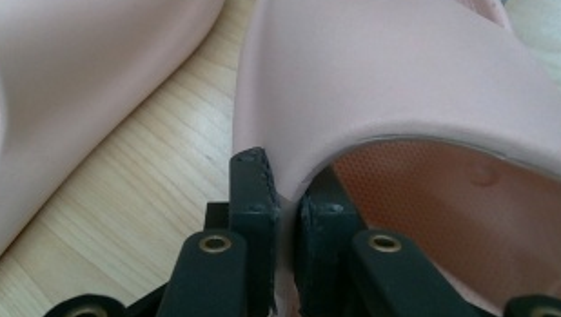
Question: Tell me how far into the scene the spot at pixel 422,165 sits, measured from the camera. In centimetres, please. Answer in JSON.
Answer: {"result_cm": 14.6}

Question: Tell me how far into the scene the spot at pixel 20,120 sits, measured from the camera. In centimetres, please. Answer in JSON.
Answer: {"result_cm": 14.8}

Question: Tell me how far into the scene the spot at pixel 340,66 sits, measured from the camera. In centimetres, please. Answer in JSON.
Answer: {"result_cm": 9.5}

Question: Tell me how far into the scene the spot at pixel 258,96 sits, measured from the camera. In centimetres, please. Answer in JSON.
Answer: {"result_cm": 12.4}

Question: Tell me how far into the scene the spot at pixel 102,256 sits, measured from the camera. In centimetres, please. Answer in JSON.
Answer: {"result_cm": 16.7}

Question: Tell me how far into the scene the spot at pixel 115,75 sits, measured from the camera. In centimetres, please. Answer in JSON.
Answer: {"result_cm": 17.4}

